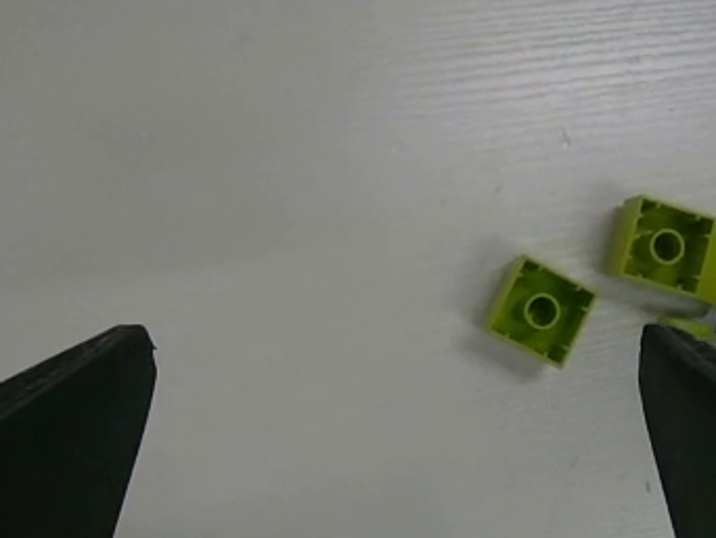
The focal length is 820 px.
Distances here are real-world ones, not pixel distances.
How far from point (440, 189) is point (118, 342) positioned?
7.79 inches

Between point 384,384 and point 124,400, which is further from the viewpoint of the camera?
point 384,384

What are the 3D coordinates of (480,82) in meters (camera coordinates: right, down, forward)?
(0.049, -0.074, 0.320)

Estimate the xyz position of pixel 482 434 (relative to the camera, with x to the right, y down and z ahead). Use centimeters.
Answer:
(4.9, 6.4, 31.6)

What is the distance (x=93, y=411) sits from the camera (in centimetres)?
12.9

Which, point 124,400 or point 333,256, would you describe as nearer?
point 124,400

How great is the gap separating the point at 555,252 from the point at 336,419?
10.7 centimetres

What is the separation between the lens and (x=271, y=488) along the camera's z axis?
316 millimetres

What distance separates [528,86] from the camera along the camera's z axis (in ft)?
1.051

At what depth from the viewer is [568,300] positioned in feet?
0.998

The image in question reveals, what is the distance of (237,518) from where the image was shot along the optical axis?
315mm

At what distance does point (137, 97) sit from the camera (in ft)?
1.050

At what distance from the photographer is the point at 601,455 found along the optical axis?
316 millimetres

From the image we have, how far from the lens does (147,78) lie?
32.0 centimetres

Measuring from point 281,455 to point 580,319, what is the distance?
4.88 inches

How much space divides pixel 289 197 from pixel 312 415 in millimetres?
84

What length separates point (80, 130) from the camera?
320 millimetres

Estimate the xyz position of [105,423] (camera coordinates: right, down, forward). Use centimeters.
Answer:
(-4.0, 2.5, 13.4)

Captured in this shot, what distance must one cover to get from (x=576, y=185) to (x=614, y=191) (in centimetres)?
1.5

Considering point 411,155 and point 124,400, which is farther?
point 411,155

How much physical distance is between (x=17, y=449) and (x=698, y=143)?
0.289 m
